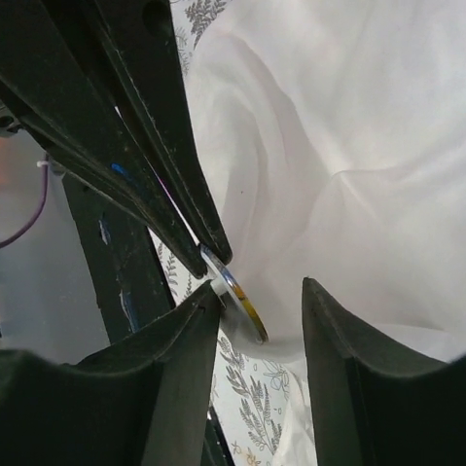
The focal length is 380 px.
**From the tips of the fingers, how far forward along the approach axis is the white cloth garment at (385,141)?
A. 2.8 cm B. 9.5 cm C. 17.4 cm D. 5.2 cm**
B

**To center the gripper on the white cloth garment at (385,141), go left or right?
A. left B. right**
B

